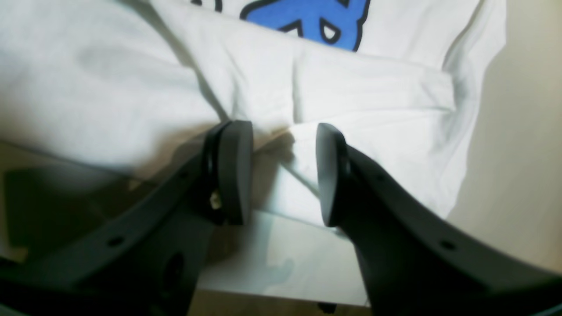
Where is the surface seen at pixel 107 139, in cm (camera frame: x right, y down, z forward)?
(-7.5, -0.8, 10.3)

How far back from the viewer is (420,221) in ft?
0.199

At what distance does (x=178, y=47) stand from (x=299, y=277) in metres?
0.153

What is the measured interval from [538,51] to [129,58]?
37.5cm

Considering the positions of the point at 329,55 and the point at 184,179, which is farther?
the point at 329,55

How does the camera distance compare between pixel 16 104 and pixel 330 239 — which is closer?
pixel 16 104

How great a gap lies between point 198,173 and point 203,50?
6.2cm

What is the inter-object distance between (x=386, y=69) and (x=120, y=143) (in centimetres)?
15.6

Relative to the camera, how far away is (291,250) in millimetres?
156

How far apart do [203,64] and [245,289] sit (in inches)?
5.06

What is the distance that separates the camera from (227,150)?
83 mm

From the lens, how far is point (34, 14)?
87 millimetres

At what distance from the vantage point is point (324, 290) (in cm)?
17.5

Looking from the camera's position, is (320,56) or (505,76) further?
(505,76)

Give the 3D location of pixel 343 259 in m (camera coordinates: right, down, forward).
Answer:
(0.045, 0.075, 0.178)

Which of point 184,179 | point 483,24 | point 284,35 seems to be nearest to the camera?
point 184,179

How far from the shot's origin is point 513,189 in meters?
0.276

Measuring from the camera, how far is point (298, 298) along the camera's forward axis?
0.166 metres

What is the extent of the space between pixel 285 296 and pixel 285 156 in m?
0.096

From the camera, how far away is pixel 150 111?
109 mm

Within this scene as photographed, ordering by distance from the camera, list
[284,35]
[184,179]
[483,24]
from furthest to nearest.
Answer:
1. [483,24]
2. [284,35]
3. [184,179]

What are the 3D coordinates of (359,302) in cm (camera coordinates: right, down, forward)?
(6.3, 11.6, 19.4)

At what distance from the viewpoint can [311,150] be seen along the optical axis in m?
0.144
